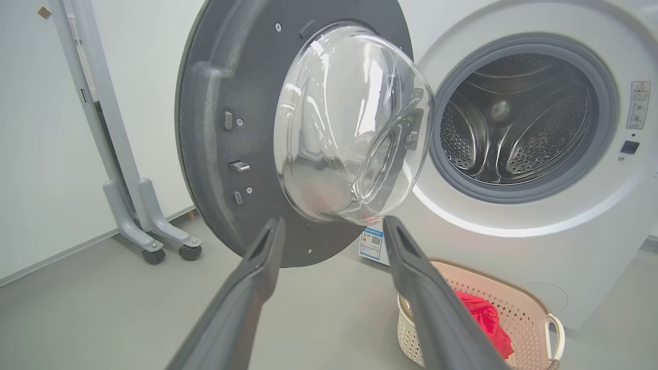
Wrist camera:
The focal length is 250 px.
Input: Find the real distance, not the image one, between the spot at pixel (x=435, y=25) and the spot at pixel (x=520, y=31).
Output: 153 mm
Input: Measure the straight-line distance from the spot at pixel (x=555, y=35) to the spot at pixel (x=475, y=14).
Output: 145 mm
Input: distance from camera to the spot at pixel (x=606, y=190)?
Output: 462 mm
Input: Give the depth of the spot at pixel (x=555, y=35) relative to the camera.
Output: 424 mm
